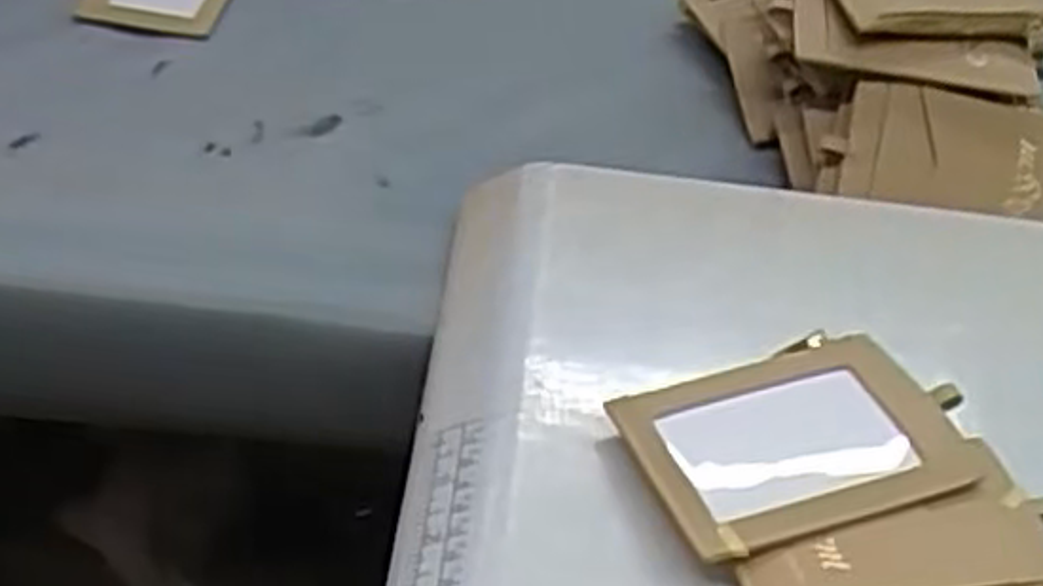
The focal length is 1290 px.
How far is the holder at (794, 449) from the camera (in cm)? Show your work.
Endpoints: (650, 487), (935, 397)
Actual size ≈ 10.5 cm
Size in the image = √((935 - 650)² + (487 - 397)²) = 299 px
Distance from the camera = focal length × actual size / size in the image = 1290 × 10.5 / 299 = 45.3 cm
